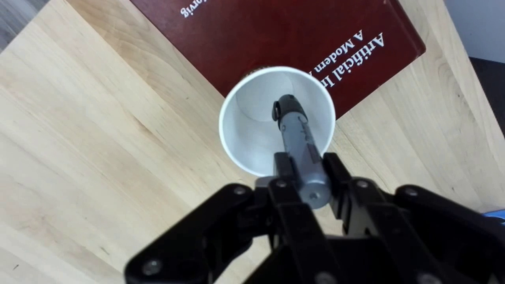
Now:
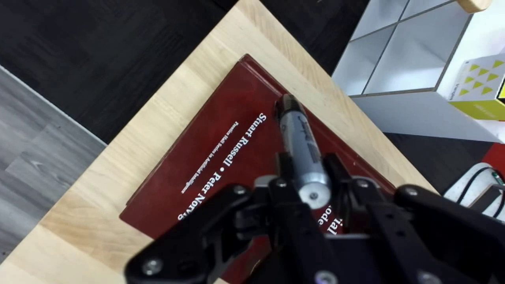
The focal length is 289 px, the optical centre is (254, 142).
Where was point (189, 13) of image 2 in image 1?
out of view
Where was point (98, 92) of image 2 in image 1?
out of view
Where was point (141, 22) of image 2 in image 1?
out of view
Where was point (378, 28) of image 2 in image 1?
out of view
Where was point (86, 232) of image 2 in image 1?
[100, 13]
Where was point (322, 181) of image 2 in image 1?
moved
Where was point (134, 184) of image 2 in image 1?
out of view
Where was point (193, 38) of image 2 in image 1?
out of view
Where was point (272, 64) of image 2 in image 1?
out of view
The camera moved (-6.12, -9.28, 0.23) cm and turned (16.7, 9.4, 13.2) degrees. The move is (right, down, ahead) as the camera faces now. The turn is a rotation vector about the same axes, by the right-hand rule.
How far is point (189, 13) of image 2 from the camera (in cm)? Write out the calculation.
Same point in image 1: out of view, so can't triangulate
Depth by eye ≈ 109.7 cm
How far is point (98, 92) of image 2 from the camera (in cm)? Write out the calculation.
Same point in image 1: out of view, so can't triangulate
Depth by eye ≈ 104.9 cm
